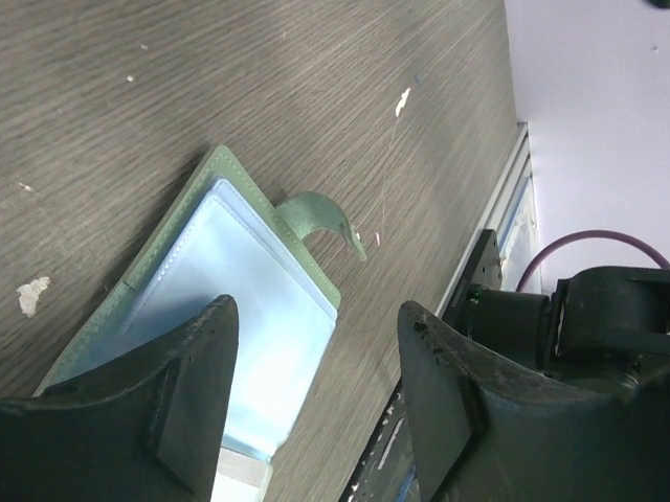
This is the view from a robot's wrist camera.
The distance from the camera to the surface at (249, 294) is 166 mm.
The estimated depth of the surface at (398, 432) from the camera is 301 mm.
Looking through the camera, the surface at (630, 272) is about 314 mm away.
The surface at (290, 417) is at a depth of 189 mm.
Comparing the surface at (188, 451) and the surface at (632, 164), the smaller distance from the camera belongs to the surface at (188, 451).
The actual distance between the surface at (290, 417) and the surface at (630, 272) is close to 261 mm.
